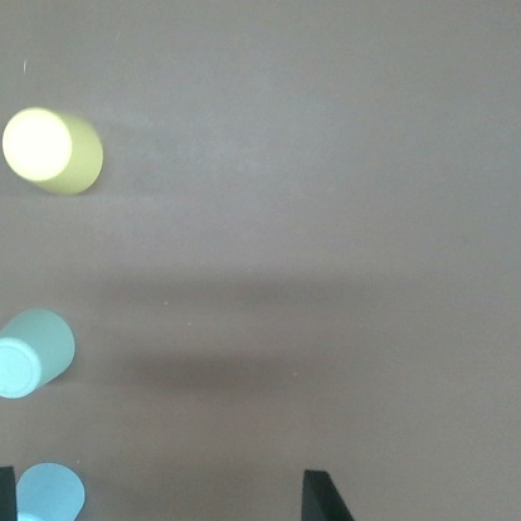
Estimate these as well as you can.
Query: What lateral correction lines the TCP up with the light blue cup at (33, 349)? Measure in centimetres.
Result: Left by 13.1 centimetres.
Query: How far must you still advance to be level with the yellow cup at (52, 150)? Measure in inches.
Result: 9.7 inches.
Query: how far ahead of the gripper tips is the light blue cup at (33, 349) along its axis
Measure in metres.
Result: 0.266 metres.
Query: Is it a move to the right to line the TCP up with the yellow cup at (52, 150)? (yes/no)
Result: No.
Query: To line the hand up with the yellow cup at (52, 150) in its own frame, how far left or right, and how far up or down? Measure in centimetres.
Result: Left by 10.3 centimetres, then up by 15.6 centimetres.
